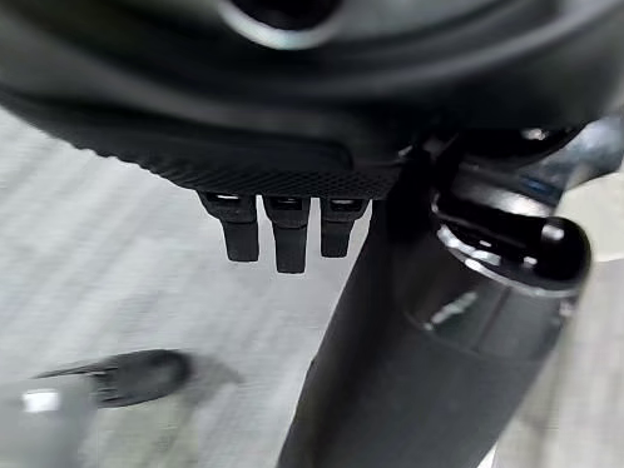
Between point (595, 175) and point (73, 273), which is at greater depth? point (73, 273)
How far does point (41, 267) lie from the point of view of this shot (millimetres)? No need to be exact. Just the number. 574
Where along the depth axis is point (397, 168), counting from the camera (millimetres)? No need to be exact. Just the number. 71
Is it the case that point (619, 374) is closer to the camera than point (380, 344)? no
